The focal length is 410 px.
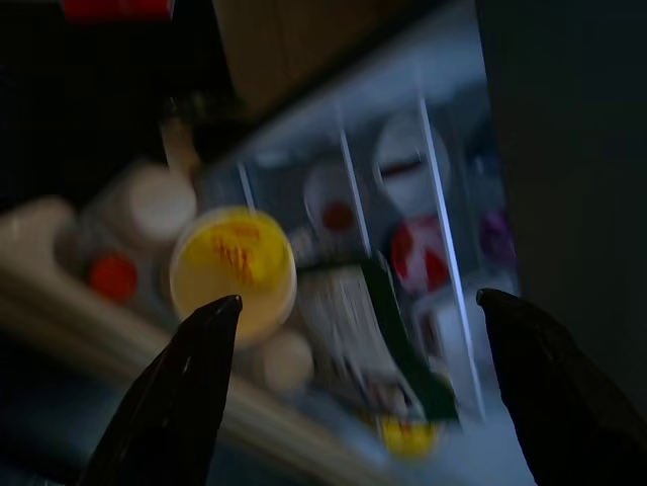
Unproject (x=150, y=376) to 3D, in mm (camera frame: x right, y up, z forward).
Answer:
(-33, -26, 77)

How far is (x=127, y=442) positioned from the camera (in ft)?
0.212

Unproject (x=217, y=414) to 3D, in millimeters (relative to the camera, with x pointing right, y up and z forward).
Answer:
(-23, -39, 88)

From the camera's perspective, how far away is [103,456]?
0.063 meters

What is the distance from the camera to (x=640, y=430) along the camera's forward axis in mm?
65

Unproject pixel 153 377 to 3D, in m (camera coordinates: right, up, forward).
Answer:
(-0.032, -0.026, 0.077)

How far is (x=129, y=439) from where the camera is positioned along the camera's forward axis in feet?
0.213

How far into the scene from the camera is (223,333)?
98 mm

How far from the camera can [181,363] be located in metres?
0.081

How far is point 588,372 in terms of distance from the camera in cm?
7.6

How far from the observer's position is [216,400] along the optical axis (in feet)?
0.295

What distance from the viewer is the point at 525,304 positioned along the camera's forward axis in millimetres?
98
